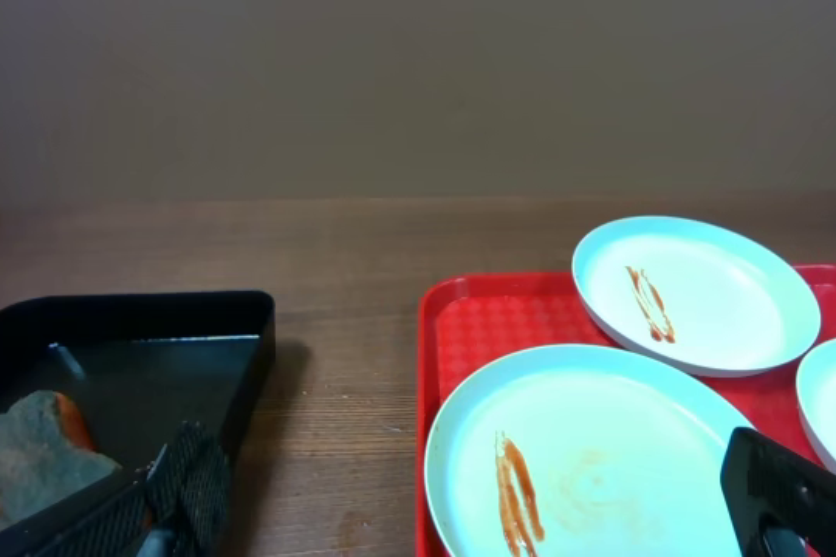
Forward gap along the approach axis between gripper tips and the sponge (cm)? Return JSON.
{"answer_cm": 11.5}
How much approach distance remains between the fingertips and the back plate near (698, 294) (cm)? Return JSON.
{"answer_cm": 29.2}
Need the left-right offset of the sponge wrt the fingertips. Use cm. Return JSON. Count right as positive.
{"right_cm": -21.9}
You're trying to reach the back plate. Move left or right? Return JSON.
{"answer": "right"}
